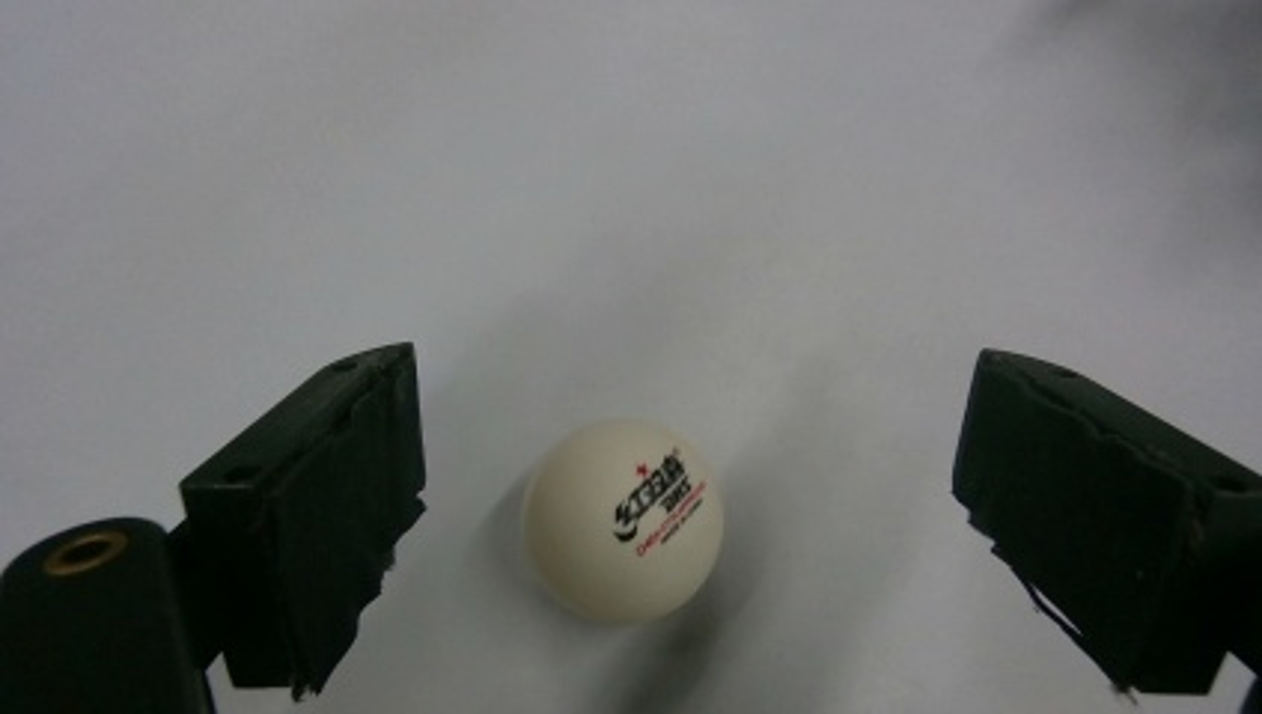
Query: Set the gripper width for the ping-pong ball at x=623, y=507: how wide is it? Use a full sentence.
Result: Width-wise, the ping-pong ball at x=623, y=507 comes in at 0.036 meters.
